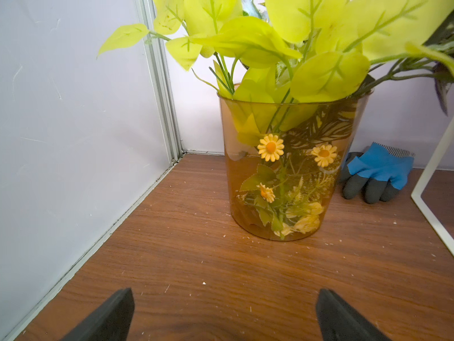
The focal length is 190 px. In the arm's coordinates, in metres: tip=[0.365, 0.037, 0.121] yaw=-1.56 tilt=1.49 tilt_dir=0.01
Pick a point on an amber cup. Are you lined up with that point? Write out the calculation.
Amber cup: at (287, 176)
Spot straight below the gripper: below the image
Error right in the image ≈ 0.073 m
Error up in the image ≈ 0.126 m
Image right, in the arm's axes = (cos(yaw), sin(yaw)) = (cos(-1.56), sin(-1.56)) = (0.011, -1.000)
Image up, in the arm's axes = (-sin(yaw), cos(yaw)) = (1.000, 0.011)
Move = error right × image right + error up × image up = 0.073 × (0.011, -1.000) + 0.126 × (1.000, 0.011) = (0.127, -0.072) m
New position = tip + move = (0.365, 0.037) + (0.127, -0.072) = (0.492, -0.035) m
Length of the move = √(0.127² + (-0.072)²) = 0.146 m
Lined up (within 0.02 m)? 0.146 ≥ 0.02, so no
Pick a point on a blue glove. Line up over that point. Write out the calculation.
Blue glove: at (375, 171)
Spot straight below the gripper: below the image
Error right in the image ≈ 0.271 m
Error up in the image ≈ 0.242 m
Image right, in the arm's axes = (cos(yaw), sin(yaw)) = (cos(-1.56), sin(-1.56)) = (0.011, -1.000)
Image up, in the arm's axes = (-sin(yaw), cos(yaw)) = (1.000, 0.011)
Move = error right × image right + error up × image up = 0.271 × (0.011, -1.000) + 0.242 × (1.000, 0.011) = (0.245, -0.268) m
New position = tip + move = (0.365, 0.037) + (0.245, -0.268) = (0.610, -0.231) m
Length of the move = √(0.245² + (-0.268)²) = 0.363 m
Lined up before the move (within 0.02 m)? 0.363 ≥ 0.02, so no
